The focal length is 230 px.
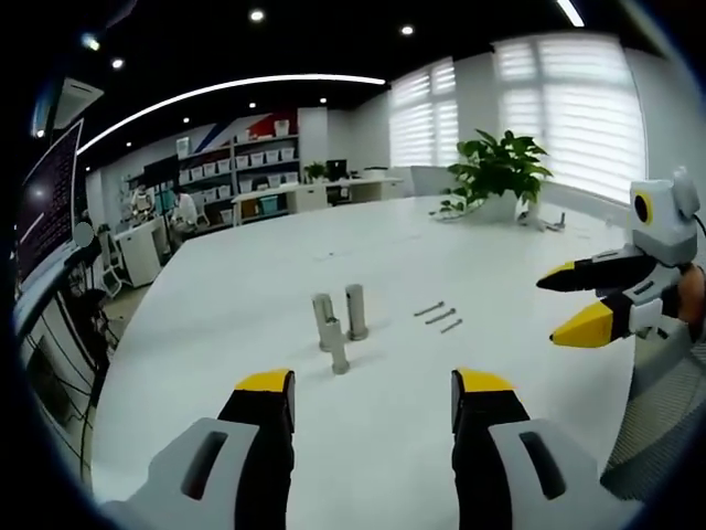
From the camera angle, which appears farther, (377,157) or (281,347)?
(377,157)

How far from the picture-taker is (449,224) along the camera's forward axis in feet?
2.415

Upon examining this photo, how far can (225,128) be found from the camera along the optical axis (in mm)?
3811

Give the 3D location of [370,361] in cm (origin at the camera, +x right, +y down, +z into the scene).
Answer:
(0.3, 9.7, 23.6)

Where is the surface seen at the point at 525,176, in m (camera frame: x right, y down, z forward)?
(0.591, -0.351, 0.677)

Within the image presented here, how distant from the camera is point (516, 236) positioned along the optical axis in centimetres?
61.1

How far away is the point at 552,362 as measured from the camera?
19.2 cm

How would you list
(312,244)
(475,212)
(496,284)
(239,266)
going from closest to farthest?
(496,284) → (239,266) → (312,244) → (475,212)

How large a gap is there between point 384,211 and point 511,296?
71.7cm

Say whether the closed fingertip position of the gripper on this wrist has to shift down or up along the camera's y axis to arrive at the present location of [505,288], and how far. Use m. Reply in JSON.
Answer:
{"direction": "up", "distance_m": 0.027}

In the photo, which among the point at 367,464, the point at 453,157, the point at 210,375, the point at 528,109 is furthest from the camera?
the point at 453,157

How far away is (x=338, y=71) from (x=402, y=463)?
16.397ft

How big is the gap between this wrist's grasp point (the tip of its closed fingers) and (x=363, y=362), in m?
0.125

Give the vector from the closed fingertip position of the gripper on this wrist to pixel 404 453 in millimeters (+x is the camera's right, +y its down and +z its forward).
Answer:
(25, 83, 23)

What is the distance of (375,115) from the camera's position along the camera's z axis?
408.1 centimetres

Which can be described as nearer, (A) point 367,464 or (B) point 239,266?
(A) point 367,464

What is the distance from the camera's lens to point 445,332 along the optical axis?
26.8 centimetres

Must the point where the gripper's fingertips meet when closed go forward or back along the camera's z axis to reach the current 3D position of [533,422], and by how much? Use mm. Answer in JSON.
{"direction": "back", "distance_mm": 63}

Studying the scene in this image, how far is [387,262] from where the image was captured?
47.0 cm

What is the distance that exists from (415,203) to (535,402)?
3.527ft

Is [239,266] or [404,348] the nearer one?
[404,348]

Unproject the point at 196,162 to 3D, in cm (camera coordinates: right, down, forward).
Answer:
(-363.9, -228.7, 361.0)

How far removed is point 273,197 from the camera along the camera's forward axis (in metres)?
4.312

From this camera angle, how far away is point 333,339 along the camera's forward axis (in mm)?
217

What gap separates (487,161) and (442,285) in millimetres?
619

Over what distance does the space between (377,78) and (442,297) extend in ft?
14.906

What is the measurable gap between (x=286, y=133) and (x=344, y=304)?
5.197 metres
